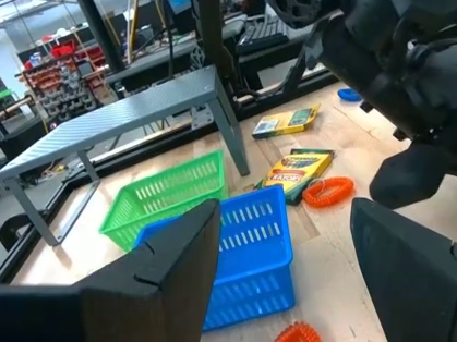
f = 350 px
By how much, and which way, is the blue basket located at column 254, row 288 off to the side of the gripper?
Left by 1.2cm.
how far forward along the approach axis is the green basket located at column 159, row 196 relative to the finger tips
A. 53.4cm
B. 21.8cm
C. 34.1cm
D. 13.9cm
C.
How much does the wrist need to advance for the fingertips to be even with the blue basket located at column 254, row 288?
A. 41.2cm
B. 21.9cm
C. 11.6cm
C.
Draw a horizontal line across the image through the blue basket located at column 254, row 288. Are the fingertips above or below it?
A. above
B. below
A.
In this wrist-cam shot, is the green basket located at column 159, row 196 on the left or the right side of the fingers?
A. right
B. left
B.
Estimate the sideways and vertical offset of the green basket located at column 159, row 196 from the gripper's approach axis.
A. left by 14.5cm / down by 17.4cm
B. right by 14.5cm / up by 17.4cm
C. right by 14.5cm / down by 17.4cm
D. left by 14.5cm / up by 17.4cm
A.
